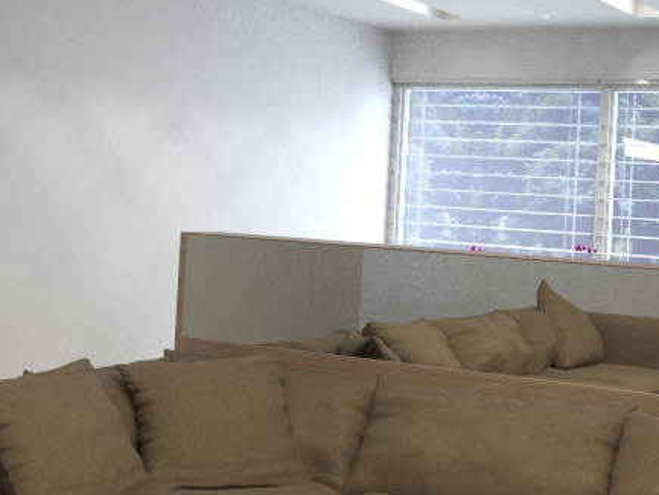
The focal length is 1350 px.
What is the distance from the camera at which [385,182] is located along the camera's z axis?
11.1 metres

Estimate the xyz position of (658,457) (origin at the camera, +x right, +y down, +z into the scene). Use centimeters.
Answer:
(76, 48, 318)

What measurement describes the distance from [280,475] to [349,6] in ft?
21.6

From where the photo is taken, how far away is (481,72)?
10646mm

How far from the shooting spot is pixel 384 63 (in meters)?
10.9

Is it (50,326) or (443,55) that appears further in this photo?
(443,55)

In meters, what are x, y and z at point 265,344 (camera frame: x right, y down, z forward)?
(-0.19, 0.29, 4.06)

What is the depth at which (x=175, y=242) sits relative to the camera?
28.1 feet

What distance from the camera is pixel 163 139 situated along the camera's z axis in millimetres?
8362

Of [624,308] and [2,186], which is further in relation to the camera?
[2,186]

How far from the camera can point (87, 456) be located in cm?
310

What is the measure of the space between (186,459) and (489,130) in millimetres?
7722

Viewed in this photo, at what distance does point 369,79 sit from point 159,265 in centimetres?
305

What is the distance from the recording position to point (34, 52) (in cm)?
727

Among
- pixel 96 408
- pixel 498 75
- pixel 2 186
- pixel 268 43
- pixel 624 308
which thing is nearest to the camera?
pixel 96 408

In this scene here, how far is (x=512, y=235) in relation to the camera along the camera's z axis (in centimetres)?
1072

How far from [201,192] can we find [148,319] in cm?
94

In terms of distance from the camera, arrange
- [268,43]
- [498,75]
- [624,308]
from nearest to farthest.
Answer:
[624,308] < [268,43] < [498,75]

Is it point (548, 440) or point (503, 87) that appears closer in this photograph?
point (548, 440)

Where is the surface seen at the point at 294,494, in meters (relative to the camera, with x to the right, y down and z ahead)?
(-0.09, 0.62, 3.43)

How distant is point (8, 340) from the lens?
7.28m

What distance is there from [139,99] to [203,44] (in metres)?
0.77

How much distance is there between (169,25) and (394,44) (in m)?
3.11
